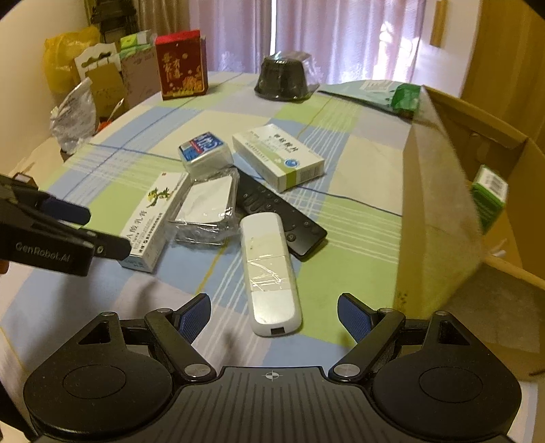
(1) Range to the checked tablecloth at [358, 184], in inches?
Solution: Roughly 12 in.
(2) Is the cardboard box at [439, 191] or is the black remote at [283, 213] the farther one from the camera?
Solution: The black remote is further away.
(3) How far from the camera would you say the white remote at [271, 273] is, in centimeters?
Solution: Maybe 20 cm.
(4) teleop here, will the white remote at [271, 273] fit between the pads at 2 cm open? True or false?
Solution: False.
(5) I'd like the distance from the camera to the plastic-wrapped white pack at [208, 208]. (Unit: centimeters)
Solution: It's about 23 cm away.
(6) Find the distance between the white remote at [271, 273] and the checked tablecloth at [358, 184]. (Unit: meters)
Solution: Around 0.18 m.
